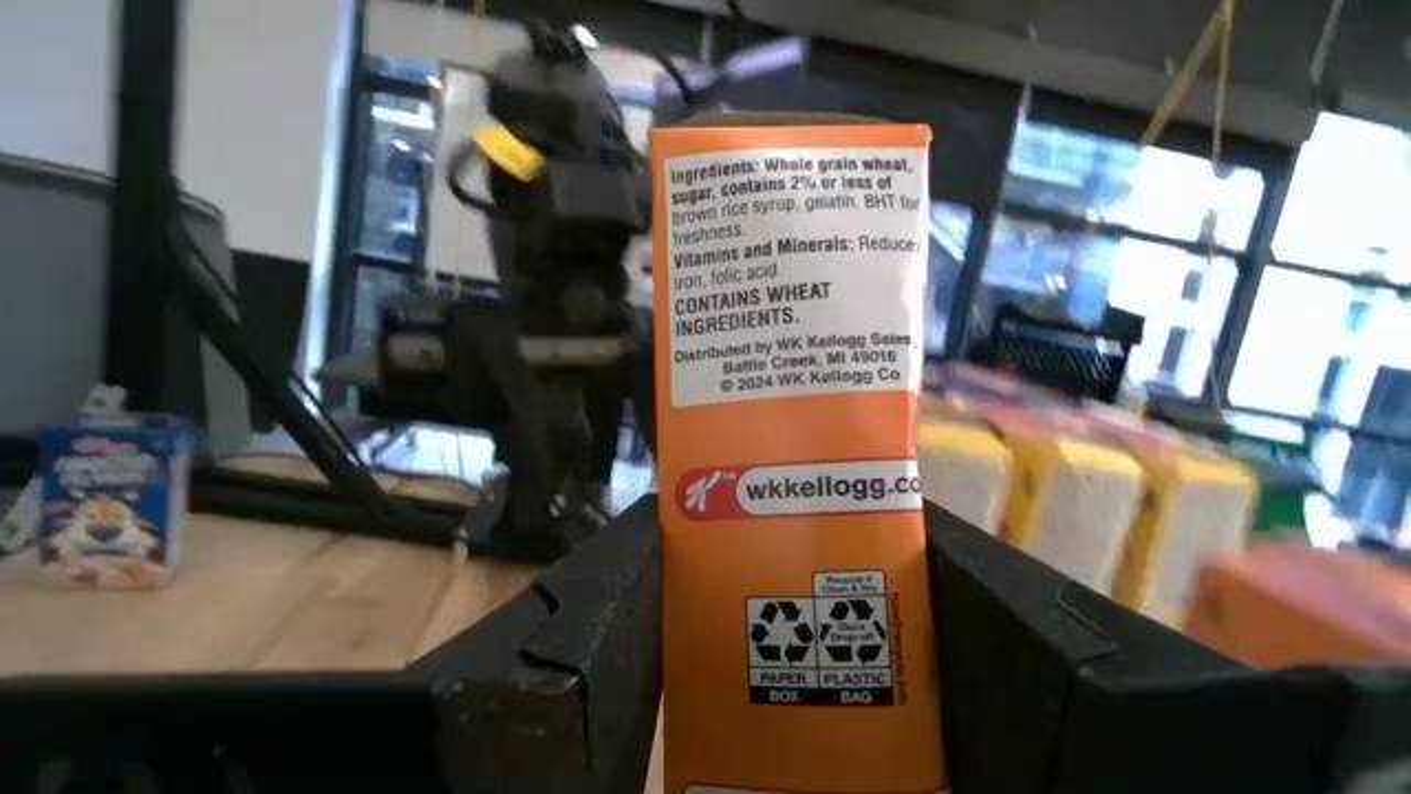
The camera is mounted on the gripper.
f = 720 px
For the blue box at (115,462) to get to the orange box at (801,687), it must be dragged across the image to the right.
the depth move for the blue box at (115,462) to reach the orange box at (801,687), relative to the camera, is closer
